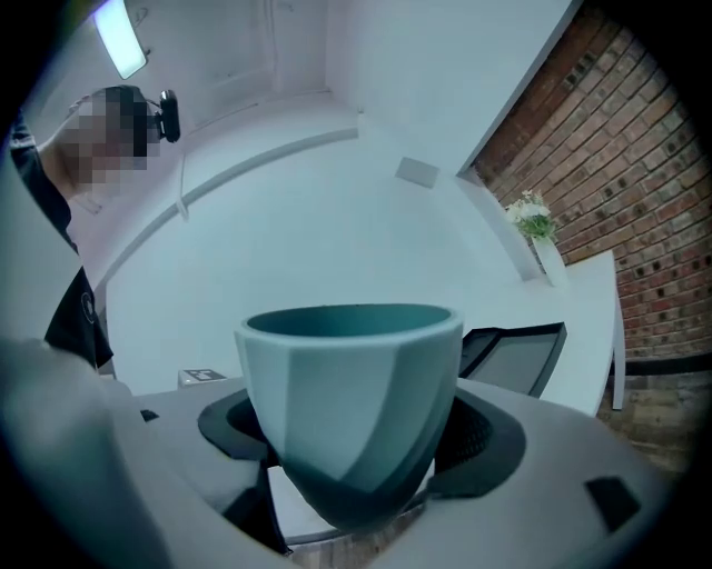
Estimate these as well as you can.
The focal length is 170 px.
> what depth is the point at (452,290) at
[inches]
28.8 inches.
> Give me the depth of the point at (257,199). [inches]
30.0 inches.
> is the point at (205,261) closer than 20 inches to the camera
No.
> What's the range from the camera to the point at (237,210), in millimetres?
735 millimetres.
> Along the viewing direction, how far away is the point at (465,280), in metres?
0.750 metres.
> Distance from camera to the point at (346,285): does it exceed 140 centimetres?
No.
